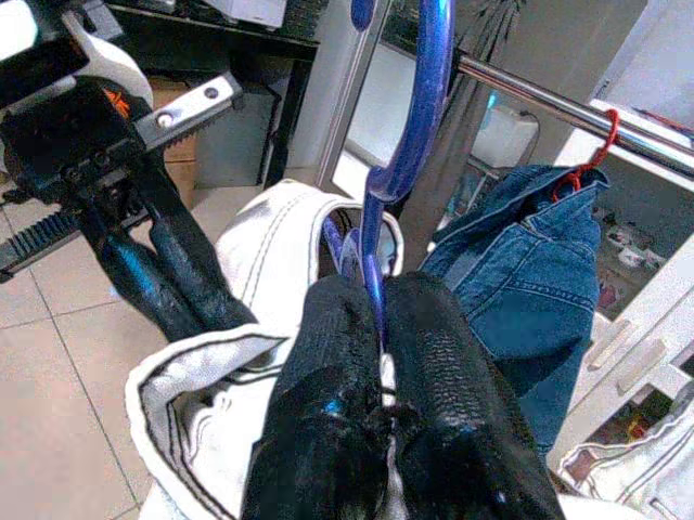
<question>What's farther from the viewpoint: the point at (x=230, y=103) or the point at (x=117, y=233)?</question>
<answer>The point at (x=230, y=103)</answer>
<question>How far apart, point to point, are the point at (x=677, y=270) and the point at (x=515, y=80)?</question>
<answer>~58.6 centimeters</answer>
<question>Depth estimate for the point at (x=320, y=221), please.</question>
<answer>~15.6 centimeters</answer>
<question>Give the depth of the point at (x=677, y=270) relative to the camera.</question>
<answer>~80.1 centimeters</answer>
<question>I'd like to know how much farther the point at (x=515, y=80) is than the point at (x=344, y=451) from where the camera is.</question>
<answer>~40.7 centimeters</answer>
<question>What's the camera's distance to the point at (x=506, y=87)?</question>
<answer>~47.3 centimeters</answer>
